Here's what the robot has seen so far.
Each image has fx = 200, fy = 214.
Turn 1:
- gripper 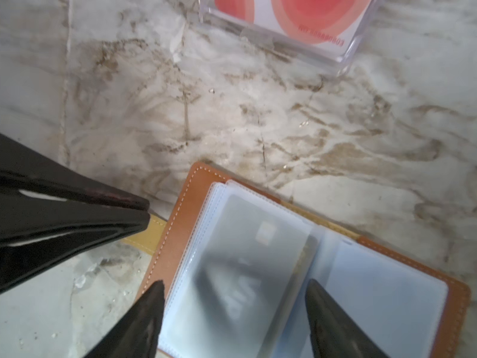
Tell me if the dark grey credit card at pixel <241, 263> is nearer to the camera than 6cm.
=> No
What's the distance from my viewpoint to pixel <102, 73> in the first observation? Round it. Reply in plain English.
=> The photo places pixel <102, 73> in the first observation at a depth of 15cm.
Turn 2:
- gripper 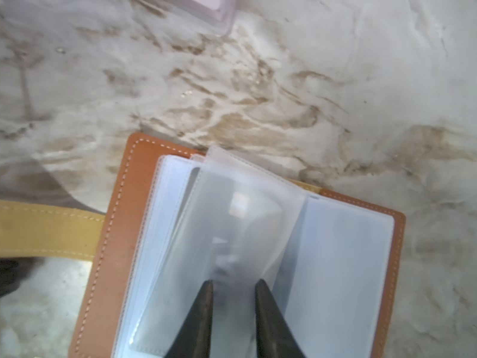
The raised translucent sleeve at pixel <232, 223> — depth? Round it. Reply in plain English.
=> Seen from the camera, the raised translucent sleeve at pixel <232, 223> lies at a depth of 10cm.
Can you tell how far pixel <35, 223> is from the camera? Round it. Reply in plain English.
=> From the viewpoint of this photo, pixel <35, 223> is 8cm away.
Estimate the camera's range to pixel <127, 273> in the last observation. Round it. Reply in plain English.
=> Relative to the camera, pixel <127, 273> in the last observation sits at a depth of 9cm.
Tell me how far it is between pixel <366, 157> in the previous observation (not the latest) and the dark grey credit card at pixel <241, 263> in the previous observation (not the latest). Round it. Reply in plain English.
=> As the crow flies, pixel <366, 157> in the previous observation (not the latest) to the dark grey credit card at pixel <241, 263> in the previous observation (not the latest) is 9cm.
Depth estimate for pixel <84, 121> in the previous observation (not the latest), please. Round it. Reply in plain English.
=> From where the picture was taken, pixel <84, 121> in the previous observation (not the latest) is about 14cm away.
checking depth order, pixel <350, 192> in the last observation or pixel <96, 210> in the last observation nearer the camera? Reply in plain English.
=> Of pixel <350, 192> in the last observation and pixel <96, 210> in the last observation, the shallower in depth is pixel <96, 210> in the last observation.
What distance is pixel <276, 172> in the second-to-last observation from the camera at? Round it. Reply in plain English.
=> From the lens, pixel <276, 172> in the second-to-last observation is about 12cm away.
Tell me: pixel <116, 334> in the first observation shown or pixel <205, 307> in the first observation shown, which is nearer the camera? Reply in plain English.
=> Of pixel <116, 334> in the first observation shown and pixel <205, 307> in the first observation shown, the lower depth value goes to pixel <116, 334> in the first observation shown.
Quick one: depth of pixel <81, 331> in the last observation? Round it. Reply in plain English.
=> From the lens, pixel <81, 331> in the last observation is about 9cm away.
